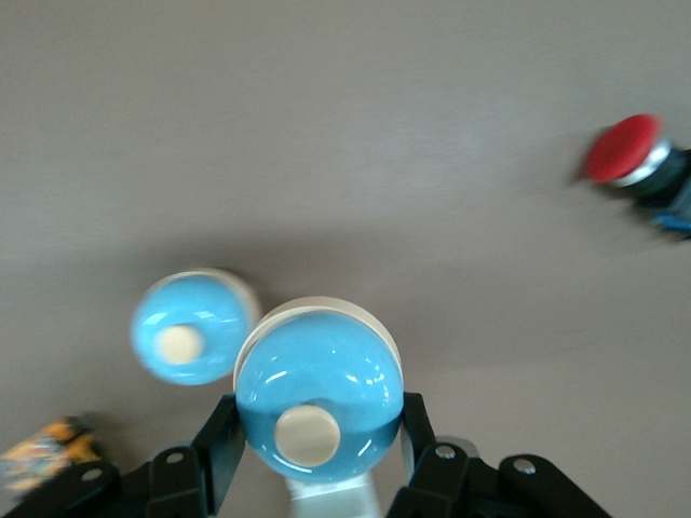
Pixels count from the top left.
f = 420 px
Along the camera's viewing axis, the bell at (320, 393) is 121 millimeters out.
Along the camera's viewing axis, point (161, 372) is 209 millimeters out.
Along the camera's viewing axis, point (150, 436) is 250 millimeters out.
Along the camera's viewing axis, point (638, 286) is 239 millimeters out.
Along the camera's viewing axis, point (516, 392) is 247 millimeters out.
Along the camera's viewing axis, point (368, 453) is 127 millimeters out.
